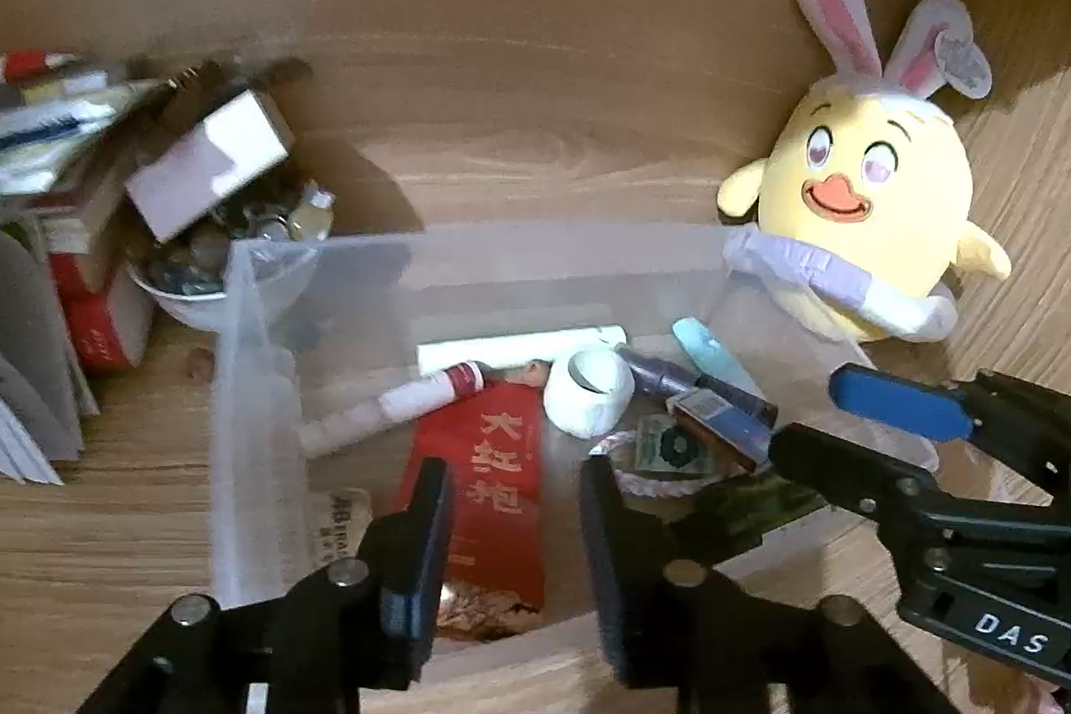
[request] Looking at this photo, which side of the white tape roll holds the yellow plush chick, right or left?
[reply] Right.
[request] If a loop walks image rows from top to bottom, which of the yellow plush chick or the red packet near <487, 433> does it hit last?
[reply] The red packet.
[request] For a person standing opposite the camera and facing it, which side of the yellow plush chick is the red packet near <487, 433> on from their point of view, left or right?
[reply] Right.
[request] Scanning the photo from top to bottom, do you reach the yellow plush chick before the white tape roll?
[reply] Yes.
